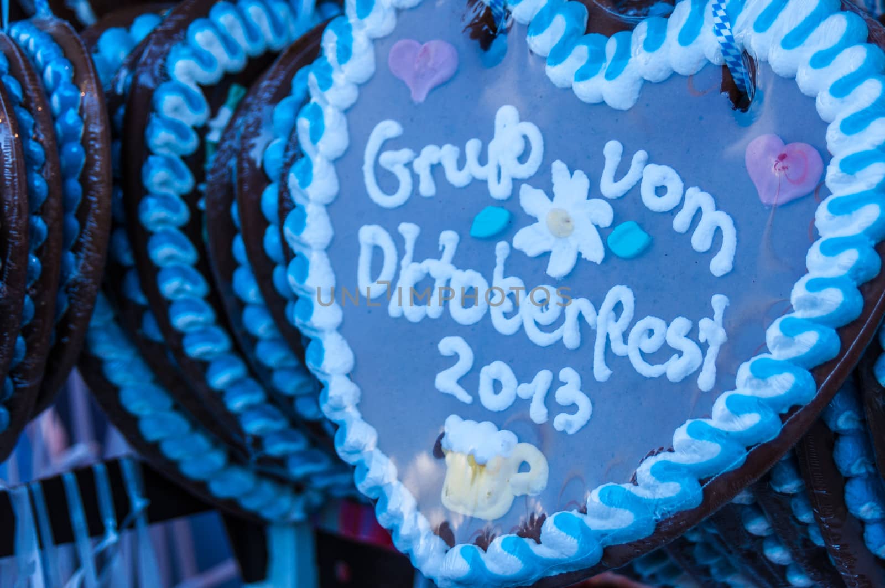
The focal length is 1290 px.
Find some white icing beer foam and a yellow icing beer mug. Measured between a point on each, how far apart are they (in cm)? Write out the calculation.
White icing beer foam: at (477, 439), depth ≈ 44.1 cm
Yellow icing beer mug: at (492, 481), depth ≈ 43.8 cm
Gap across the image ≈ 1.5 cm
Depth gap = 44.1 − 43.8 = 0.3 cm
Total distance = √(gap across the image² + depth gap²) = √(1.5² + 0.3²) = 1.5 cm
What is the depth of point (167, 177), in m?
0.502
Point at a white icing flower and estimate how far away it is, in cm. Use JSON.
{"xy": [564, 222], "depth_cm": 43.2}
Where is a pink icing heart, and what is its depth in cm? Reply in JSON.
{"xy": [782, 169], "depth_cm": 39.3}
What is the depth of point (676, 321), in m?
0.411
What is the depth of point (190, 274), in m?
0.511
